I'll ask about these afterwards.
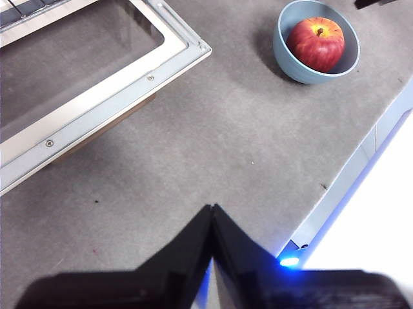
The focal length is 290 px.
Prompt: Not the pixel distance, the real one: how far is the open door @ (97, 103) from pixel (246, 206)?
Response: From the open door @ (97, 103) to pixel (246, 206) it is 19.9cm.

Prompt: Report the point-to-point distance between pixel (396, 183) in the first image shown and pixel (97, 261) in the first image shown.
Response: As the crow flies, pixel (396, 183) in the first image shown to pixel (97, 261) in the first image shown is 39.6cm.

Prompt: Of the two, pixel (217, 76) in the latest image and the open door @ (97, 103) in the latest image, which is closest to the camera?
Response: Looking at pixel (217, 76) in the latest image and the open door @ (97, 103) in the latest image, the camera sits closer to the open door @ (97, 103) in the latest image.

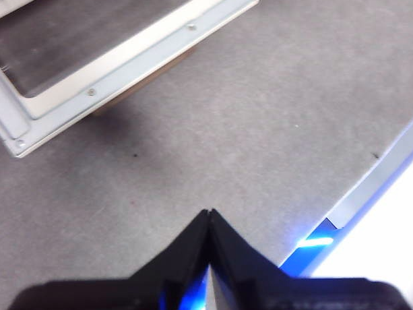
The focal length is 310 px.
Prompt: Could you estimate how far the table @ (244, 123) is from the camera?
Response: Along the camera's viewing axis, the table @ (244, 123) is 34.6cm out.

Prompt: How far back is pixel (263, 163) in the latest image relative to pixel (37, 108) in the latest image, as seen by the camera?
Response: The distance from the camera to pixel (263, 163) in the latest image exceeds that to pixel (37, 108) in the latest image by 6.3cm.

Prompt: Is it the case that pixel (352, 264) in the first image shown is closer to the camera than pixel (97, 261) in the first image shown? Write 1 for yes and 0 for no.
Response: 0

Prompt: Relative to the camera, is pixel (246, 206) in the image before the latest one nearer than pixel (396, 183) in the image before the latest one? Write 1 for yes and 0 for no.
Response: 1

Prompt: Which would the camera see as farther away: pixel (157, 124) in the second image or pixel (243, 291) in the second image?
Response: Looking at pixel (157, 124) in the second image and pixel (243, 291) in the second image, the one further back is pixel (157, 124) in the second image.

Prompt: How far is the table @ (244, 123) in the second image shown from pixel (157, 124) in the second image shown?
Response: The distance separating the table @ (244, 123) in the second image shown and pixel (157, 124) in the second image shown is roughly 9.7cm.

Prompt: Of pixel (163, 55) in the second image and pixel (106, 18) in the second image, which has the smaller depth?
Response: Of the two, pixel (163, 55) in the second image and pixel (106, 18) in the second image, the one nearest the camera is pixel (163, 55) in the second image.

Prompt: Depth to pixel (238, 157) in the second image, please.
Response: The camera is separated from pixel (238, 157) in the second image by 33.6cm.

